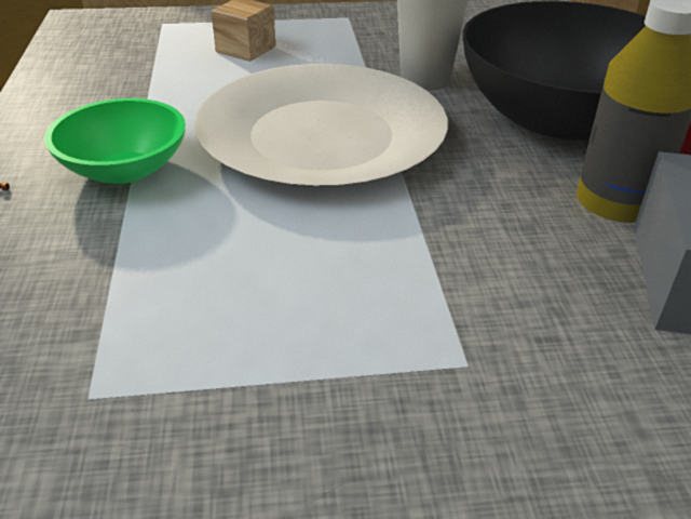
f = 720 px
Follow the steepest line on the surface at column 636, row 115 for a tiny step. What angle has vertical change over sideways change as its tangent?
90 deg
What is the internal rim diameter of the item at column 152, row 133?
0.091 m
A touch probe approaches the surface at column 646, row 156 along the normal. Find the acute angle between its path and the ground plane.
0 deg
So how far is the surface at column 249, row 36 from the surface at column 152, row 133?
0.180 m
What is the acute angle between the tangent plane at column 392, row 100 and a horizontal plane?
20 deg
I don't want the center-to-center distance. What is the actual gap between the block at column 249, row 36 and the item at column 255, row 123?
0.062 m
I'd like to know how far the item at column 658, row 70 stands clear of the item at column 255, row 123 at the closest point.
0.104 m
